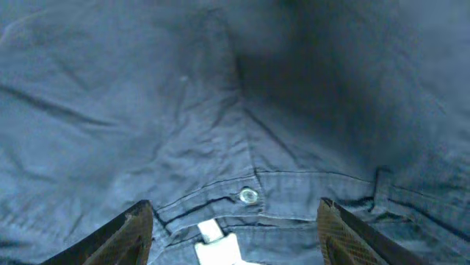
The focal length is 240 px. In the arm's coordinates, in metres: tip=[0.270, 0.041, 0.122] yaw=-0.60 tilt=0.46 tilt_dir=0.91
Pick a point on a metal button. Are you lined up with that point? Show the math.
Metal button: at (250, 195)
Going straight down, the gripper lands at: (229, 172)
Offset right in the picture ~ 0.021 m
Offset up in the picture ~ -0.021 m
Picture right, in the arm's axes = (cos(yaw), sin(yaw)) = (cos(-0.60), sin(-0.60)) = (0.825, -0.565)
Picture up, in the arm's axes = (-sin(yaw), cos(yaw)) = (0.565, 0.825)
Move = offset right * picture right + offset up * picture up = 0.021 * (0.825, -0.565) + (-0.021) * (0.565, 0.825) = (0.005, -0.029) m
Goal = tip + move = (0.270, 0.041) + (0.005, -0.029) = (0.275, 0.012) m
Length of the move = sqrt(0.005**2 + (-0.029)**2) = 0.029 m
Lined up (within 0.02 m)? 0.029 >= 0.02, so no
